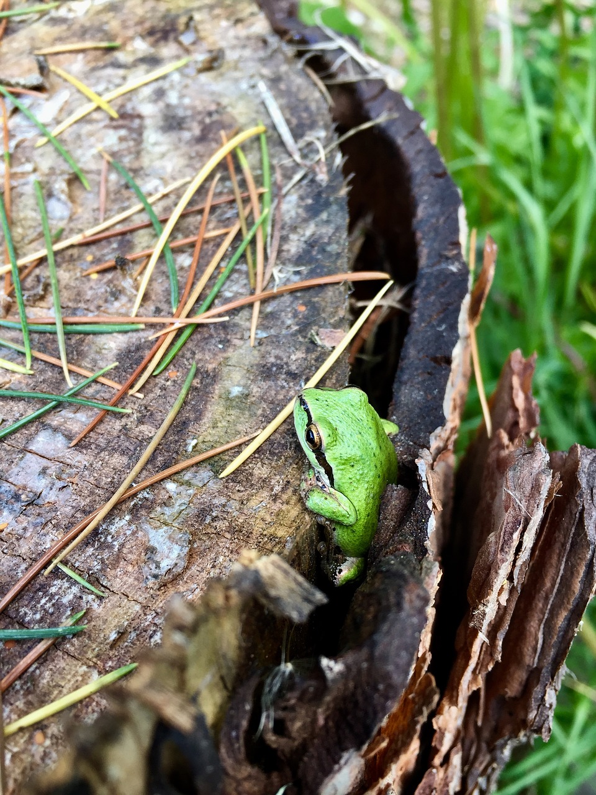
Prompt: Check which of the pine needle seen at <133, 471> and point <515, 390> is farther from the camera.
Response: point <515, 390>

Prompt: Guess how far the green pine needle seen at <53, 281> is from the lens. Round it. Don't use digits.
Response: six inches

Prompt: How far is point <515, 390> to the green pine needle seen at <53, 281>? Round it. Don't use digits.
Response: three inches

